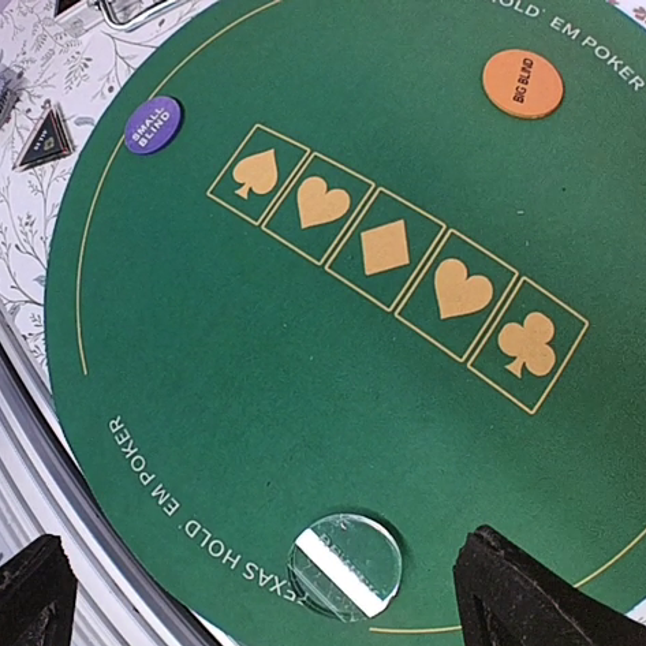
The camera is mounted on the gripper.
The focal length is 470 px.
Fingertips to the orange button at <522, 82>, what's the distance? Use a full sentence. The distance from the fingertips to the orange button at <522, 82> is 27.2cm.
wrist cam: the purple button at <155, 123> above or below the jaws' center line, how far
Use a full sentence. Aligning the fingers with the purple button at <155, 123>, as seen in the wrist camera, takes a vertical move of 8.7cm up.
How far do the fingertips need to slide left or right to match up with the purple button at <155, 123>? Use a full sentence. With respect to the gripper tips, the lateral displacement of the purple button at <155, 123> is 7.2cm to the left.
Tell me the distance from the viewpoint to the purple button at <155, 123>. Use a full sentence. Looking through the camera, the purple button at <155, 123> is about 29.9cm away.
